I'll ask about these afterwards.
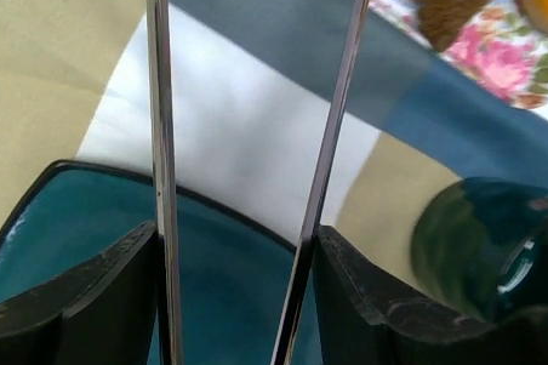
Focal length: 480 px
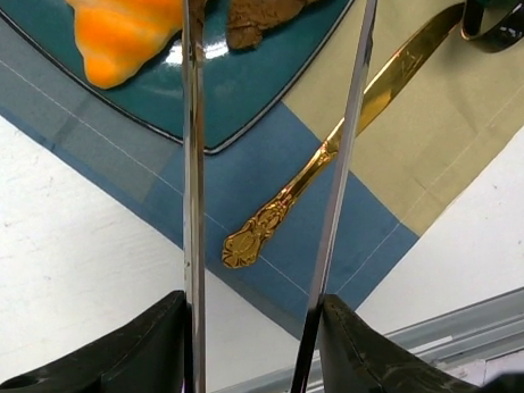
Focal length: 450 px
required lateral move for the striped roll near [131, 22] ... Left.
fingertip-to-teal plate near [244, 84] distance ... 16.4 centimetres.
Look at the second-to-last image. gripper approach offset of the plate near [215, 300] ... 3.1 centimetres.
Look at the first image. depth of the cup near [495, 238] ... 21.3 centimetres.
